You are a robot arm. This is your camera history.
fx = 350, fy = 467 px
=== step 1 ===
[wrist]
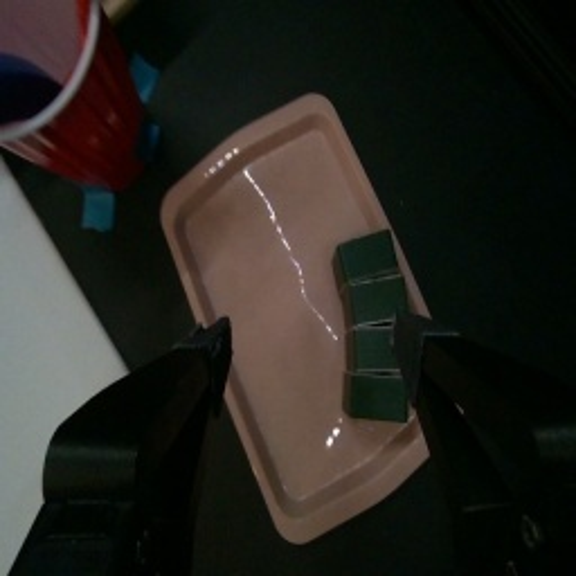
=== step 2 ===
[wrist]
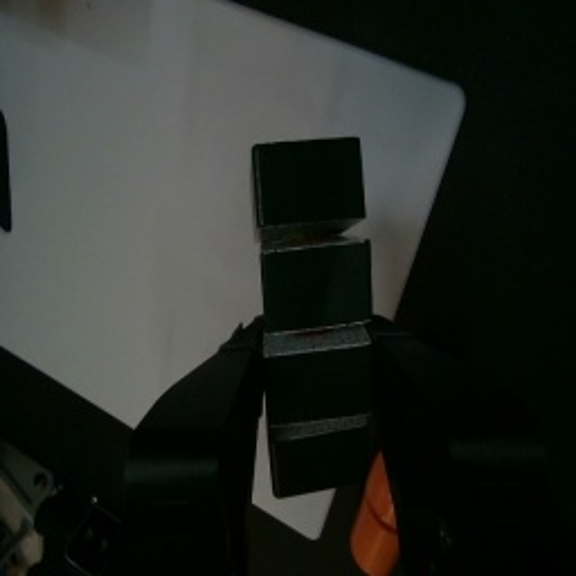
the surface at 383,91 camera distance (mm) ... 198
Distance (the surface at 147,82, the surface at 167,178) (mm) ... 50
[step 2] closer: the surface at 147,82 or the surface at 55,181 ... surface at 147,82
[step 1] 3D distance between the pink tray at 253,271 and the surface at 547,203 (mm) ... 233
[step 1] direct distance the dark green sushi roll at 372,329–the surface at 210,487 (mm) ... 141
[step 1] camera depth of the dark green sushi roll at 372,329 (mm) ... 237
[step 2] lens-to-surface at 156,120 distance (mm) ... 246
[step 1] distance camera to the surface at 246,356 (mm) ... 256
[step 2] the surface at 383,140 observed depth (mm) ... 205
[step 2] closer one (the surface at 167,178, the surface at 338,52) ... surface at 338,52
